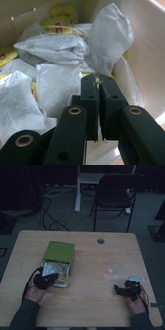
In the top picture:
depth separation the spot at pixel 104,130 to the flat tea bag at 55,85 (millimetres): 43
depth to the spot at pixel 153,48 (millimetres): 107
farther of the spot at pixel 16,107 and the spot at pixel 22,134: spot at pixel 16,107
depth reading for the spot at pixel 58,51 (millimetres): 113
depth of the spot at pixel 94,59 (millimetres): 140
depth at the spot at pixel 53,75 (millimetres): 122
